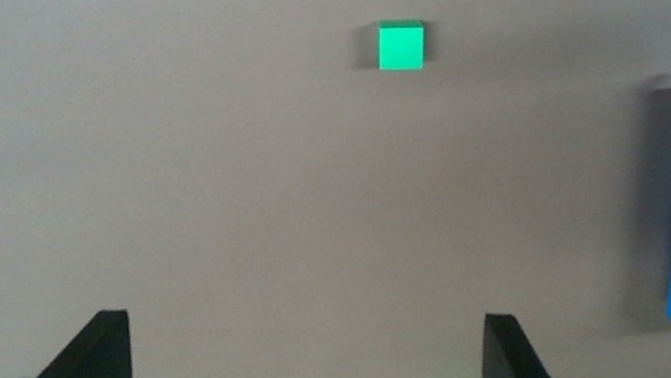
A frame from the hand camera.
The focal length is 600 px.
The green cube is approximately 0.037 m in width.
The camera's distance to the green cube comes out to 0.499 m.
